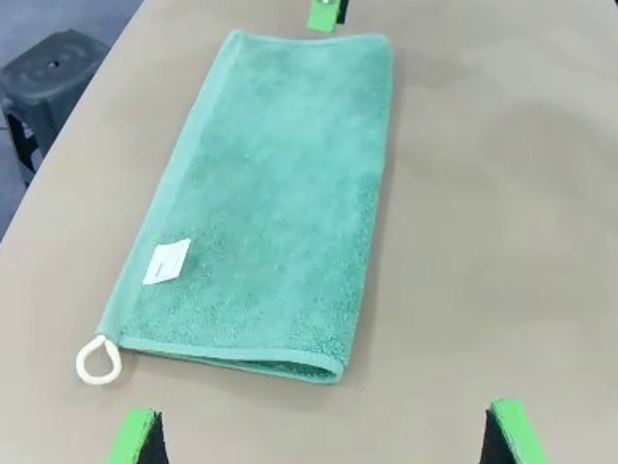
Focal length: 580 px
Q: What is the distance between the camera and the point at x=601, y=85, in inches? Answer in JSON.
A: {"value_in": 21.5}
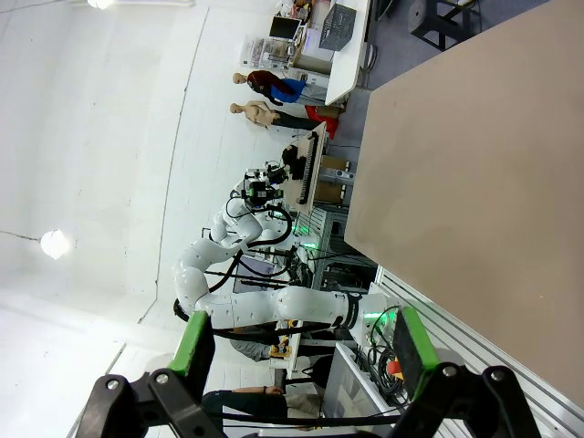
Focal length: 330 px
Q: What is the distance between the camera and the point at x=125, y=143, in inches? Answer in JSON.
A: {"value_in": 193.7}
